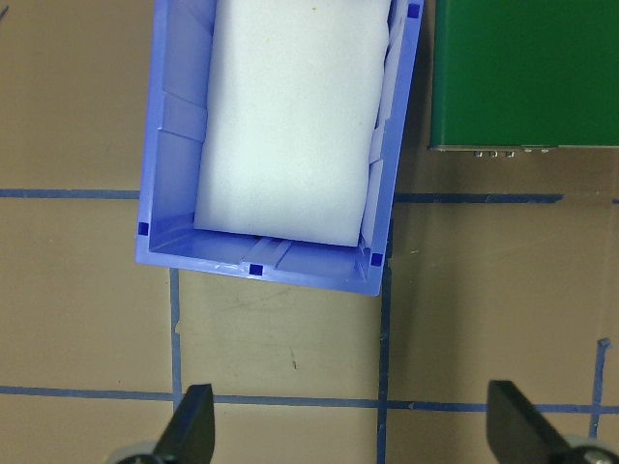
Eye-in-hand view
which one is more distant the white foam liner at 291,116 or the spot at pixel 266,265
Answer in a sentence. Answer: Of the white foam liner at 291,116 and the spot at pixel 266,265, the more distant from the viewpoint is the white foam liner at 291,116.
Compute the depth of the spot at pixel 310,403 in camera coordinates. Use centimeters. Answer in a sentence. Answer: The spot at pixel 310,403 sits 52.0 cm from the camera.
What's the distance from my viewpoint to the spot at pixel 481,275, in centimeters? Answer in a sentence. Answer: The range from the camera to the spot at pixel 481,275 is 48.8 cm.
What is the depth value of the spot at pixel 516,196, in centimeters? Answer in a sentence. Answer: The spot at pixel 516,196 lies at roughly 47.5 cm from the camera.
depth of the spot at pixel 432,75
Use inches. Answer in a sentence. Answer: The spot at pixel 432,75 sits 16.5 in from the camera.
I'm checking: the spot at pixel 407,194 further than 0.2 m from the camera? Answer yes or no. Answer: Yes
